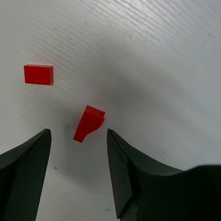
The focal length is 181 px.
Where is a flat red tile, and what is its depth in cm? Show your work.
Location: (38, 74)
Opposite edges: (24, 75), (53, 75)
Apparent span = 53 - 24 = 29 px
True span ≈ 2.5 cm
Depth = focal length * true span / apparent span = 181 * 2.5 / 29 = 15.6 cm
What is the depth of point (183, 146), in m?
0.174
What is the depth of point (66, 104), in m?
0.175
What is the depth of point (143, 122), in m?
0.170
